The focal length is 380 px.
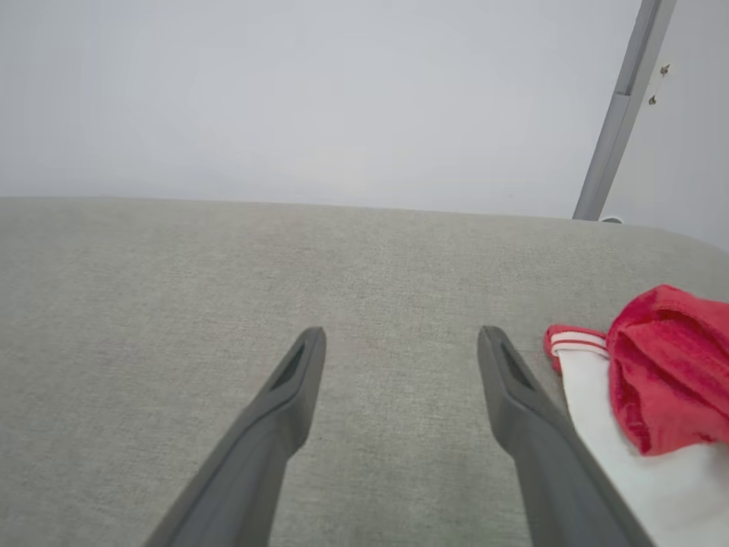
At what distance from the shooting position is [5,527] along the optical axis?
173 mm

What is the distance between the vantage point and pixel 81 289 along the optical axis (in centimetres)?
29.7

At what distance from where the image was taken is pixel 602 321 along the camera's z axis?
0.254 metres

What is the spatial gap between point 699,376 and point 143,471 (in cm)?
26.4

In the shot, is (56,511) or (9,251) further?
(9,251)

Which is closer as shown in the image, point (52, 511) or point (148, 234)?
point (52, 511)

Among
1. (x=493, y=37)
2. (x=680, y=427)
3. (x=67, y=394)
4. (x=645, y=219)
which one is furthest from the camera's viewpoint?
(x=645, y=219)

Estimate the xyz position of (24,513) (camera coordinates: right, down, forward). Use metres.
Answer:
(-0.159, 0.112, 0.177)

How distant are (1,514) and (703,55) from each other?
0.788m

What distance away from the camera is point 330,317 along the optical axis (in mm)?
260

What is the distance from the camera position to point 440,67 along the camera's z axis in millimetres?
468

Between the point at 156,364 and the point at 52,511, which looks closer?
the point at 52,511

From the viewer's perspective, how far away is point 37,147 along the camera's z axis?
2.013 ft

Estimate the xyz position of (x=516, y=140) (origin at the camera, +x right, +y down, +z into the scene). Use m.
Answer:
(0.213, -0.185, 0.507)

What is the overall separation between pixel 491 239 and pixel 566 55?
11.29 inches

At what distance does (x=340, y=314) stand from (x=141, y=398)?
12.5cm

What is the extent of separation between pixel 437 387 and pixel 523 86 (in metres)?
0.429

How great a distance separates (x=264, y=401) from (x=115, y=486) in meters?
0.160

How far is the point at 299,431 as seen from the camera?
0.084 m

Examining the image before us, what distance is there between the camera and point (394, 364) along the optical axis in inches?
8.98

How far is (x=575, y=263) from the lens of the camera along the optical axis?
314 millimetres

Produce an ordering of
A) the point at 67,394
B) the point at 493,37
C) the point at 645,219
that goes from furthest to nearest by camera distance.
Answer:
the point at 645,219 → the point at 493,37 → the point at 67,394

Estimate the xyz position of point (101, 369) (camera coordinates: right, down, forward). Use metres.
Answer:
(-0.159, 0.058, 0.234)
